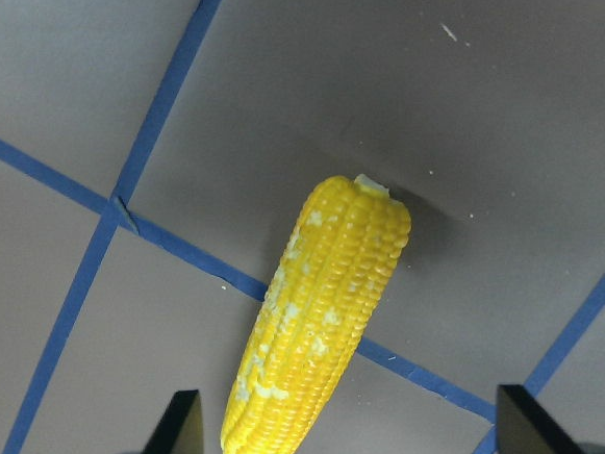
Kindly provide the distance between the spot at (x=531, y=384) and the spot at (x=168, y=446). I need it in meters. 0.209 meters
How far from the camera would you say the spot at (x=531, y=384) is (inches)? 10.0 inches
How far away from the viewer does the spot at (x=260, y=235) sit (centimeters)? 24.9 centimeters
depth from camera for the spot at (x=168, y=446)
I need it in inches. 4.5 inches
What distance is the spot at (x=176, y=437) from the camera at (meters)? 0.119 meters
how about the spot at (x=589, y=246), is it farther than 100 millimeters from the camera yes
